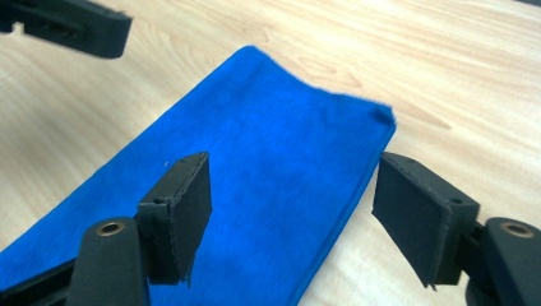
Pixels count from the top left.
Q1. How far into the scene is the spot at (273,184), counting from the camera?
A1. 7.2 inches

Q2. depth check: the spot at (532,177) vs the spot at (128,68), which is farther
A2. The spot at (128,68)

Q3. depth from camera for the spot at (466,41)
A3. 9.7 inches

Q4. Checking: how far is the spot at (440,241) from my camera right now?
A4. 2.6 inches

Q5. 19 inches: is the spot at (162,158) farther than that from the camera? (yes/no)
A5. No

Q6. Estimate depth: the spot at (52,156).
A6. 8.3 inches

